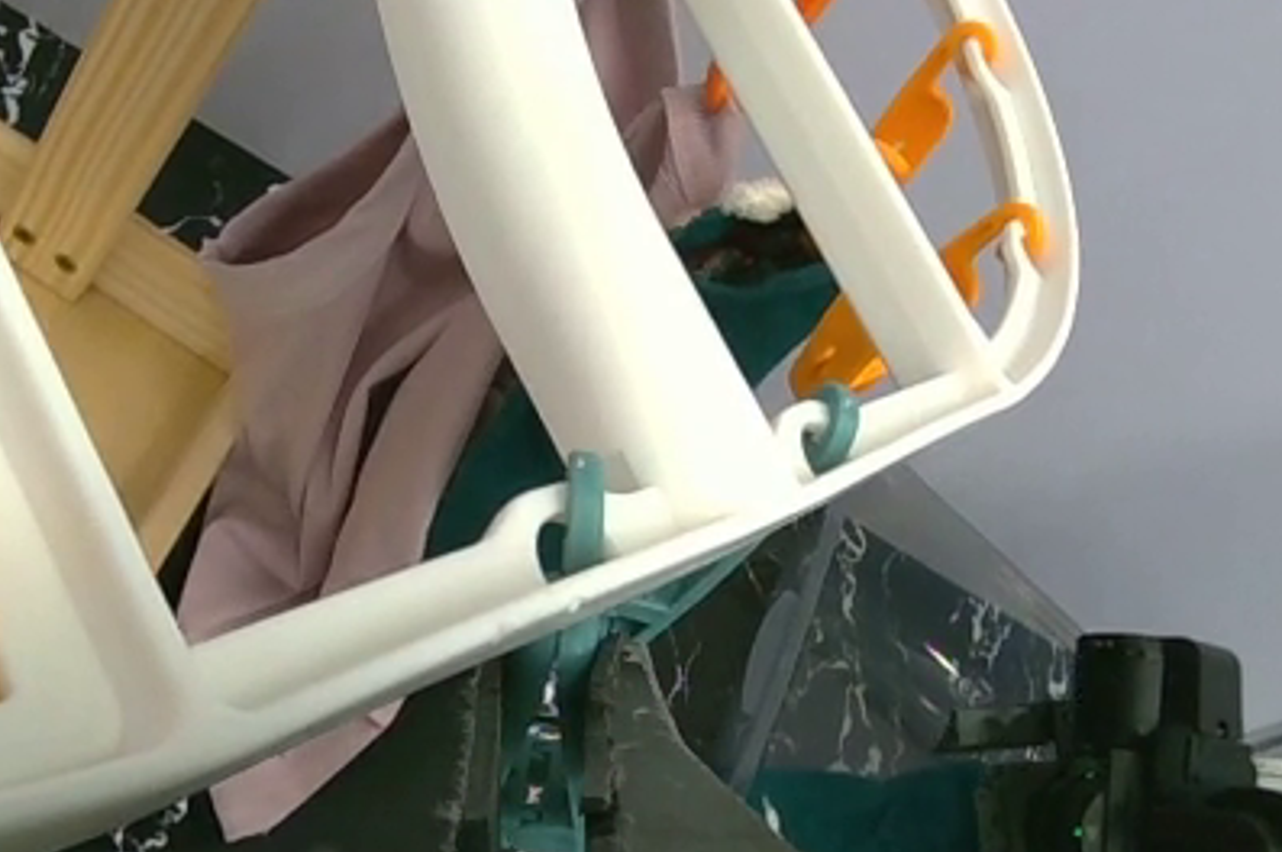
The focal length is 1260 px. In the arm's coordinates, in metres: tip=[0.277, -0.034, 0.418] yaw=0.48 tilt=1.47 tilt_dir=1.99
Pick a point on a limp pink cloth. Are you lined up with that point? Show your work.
Limp pink cloth: pixel (366, 346)
Where the gripper would land if it went straight down: (554, 674)
Error right in the image: about 0.065 m (measured parallel to the ground, though from here the point appears left of the landing spot)
Error up in the image: about 0.253 m
Image right, in the arm's axes = (cos(yaw), sin(yaw)) = (cos(0.48), sin(0.48)) = (0.887, 0.462)
Image up, in the arm's axes = (-sin(yaw), cos(yaw)) = (-0.462, 0.887)
Move = error right * image right + error up * image up = 0.065 * (0.887, 0.462) + 0.253 * (-0.462, 0.887) = (-0.059, 0.254) m
New position = tip + move = (0.277, -0.034) + (-0.059, 0.254) = (0.218, 0.220) m
Length of the move = sqrt((-0.059)^2 + 0.254^2) = 0.261 m
Lined up (within 0.02 m)? 0.261 >= 0.02, so no
